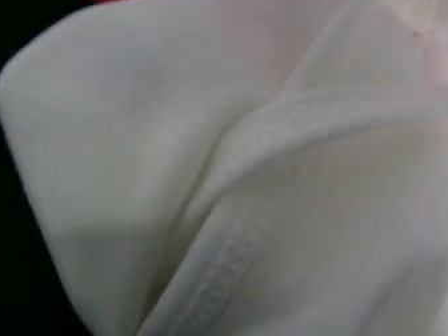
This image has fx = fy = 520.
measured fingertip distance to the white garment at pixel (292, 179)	6.7cm.
